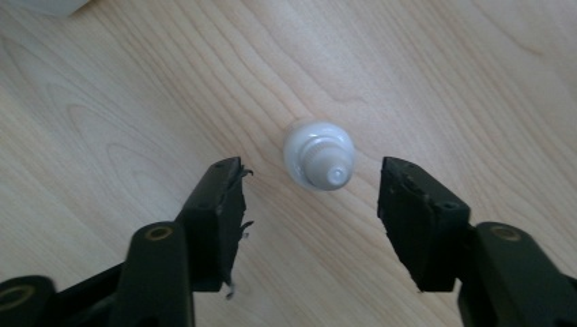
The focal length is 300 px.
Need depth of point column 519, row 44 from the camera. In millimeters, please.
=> 169
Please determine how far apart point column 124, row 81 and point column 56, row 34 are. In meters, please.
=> 0.041
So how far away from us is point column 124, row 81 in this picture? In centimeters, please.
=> 16.4
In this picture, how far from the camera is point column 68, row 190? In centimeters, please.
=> 17.4
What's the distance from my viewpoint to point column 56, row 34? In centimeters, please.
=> 15.8
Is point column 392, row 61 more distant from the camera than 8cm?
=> yep
